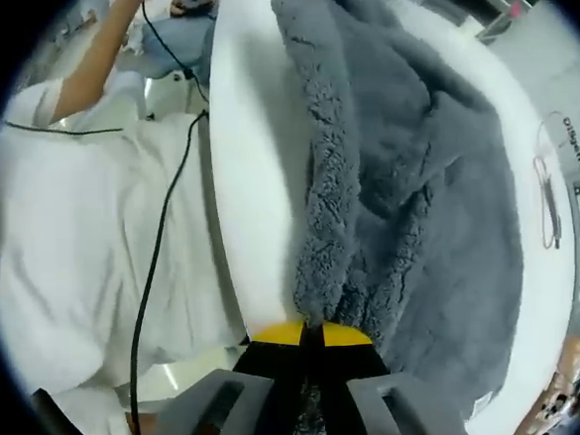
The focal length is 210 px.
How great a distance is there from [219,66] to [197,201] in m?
0.146

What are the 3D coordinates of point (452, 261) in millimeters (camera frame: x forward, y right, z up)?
(110, 110, -29)

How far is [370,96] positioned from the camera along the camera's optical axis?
0.362 ft

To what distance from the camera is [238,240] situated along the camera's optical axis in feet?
0.397

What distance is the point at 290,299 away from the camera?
0.113 meters

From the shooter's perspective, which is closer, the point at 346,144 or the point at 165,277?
the point at 346,144

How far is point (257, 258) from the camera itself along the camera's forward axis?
119mm

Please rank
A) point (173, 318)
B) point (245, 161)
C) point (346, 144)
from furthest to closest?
point (173, 318) > point (245, 161) > point (346, 144)

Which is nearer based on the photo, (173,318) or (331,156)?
(331,156)

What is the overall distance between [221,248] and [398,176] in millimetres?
189

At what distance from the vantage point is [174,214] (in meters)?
0.209

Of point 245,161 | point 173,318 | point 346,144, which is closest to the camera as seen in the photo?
point 346,144

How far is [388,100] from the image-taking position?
107 mm

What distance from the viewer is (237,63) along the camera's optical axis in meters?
0.150

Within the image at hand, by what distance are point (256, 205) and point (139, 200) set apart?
0.539 feet

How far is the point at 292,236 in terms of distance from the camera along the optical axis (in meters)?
0.121

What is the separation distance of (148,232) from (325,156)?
0.203 meters

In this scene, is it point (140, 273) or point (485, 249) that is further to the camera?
point (140, 273)

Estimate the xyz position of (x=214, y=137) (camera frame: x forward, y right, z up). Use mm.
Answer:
(135, -54, 57)

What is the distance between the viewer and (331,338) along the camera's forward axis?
0.084 meters

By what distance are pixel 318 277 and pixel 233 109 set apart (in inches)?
5.14

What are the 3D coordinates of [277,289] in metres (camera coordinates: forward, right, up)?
(0.115, -0.008, -0.041)

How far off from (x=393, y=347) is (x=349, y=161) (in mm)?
118
